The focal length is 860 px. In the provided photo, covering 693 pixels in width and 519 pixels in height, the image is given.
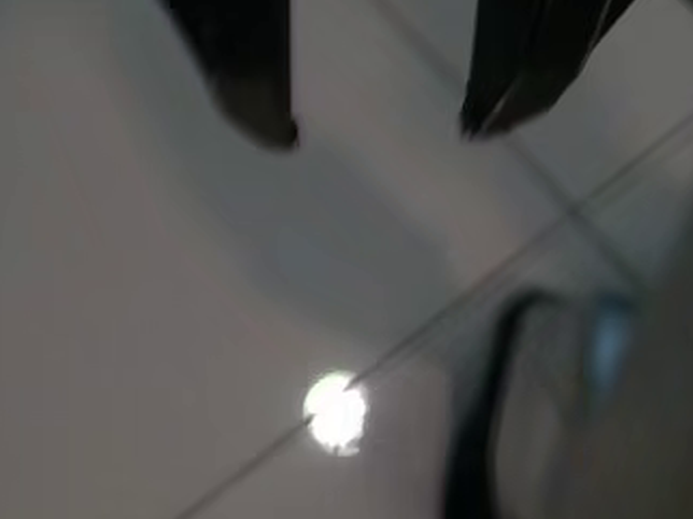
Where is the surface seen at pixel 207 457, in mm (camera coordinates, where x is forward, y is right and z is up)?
(576, -94, -133)

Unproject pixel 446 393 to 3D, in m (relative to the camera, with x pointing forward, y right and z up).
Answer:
(0.585, 0.067, -0.090)

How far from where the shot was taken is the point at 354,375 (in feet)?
1.94

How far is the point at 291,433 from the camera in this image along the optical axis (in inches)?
22.86

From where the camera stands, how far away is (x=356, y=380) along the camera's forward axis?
1.933ft

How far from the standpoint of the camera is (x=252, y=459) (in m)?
0.58

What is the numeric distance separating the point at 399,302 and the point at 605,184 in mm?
173

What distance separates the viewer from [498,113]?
9.5cm

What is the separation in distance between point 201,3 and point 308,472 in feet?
1.72

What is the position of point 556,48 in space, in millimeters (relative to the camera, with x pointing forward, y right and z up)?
(83, 20, 21)

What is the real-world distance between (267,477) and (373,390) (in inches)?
3.59

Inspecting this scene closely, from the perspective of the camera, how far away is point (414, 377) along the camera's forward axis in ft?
1.93

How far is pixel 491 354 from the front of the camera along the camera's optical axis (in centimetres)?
58.9

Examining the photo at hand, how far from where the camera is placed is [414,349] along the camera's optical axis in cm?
59.5

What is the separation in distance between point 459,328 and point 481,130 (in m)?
0.50

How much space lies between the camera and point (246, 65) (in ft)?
0.28
